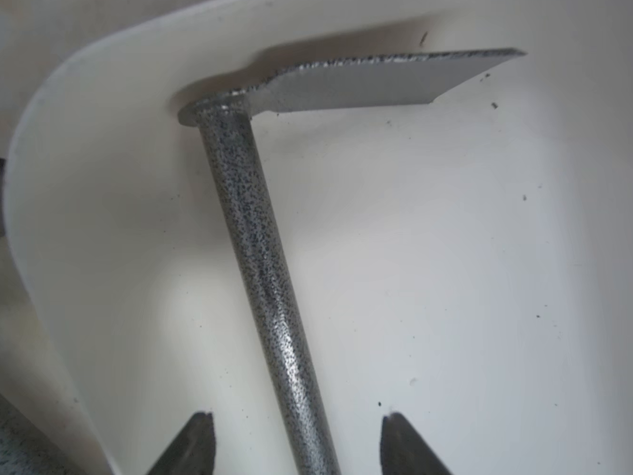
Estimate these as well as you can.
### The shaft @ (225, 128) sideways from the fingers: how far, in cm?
2.4cm to the left.

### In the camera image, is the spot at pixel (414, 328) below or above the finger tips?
Above.

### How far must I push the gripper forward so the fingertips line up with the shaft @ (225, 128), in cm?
7.3cm.

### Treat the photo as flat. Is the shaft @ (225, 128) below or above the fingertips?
Above.

